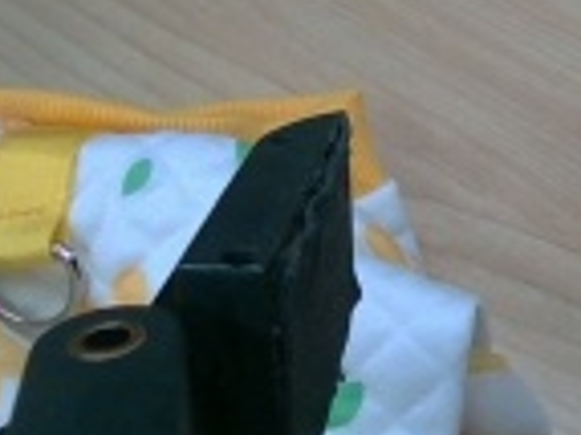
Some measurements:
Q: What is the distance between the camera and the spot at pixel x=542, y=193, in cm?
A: 22.5cm
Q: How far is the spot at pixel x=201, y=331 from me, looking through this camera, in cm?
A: 7.6cm
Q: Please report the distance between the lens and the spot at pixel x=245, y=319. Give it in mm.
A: 74mm
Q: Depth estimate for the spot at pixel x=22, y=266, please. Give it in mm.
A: 178mm
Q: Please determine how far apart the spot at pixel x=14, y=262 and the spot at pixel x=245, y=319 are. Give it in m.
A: 0.114m
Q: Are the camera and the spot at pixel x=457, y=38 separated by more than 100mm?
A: yes
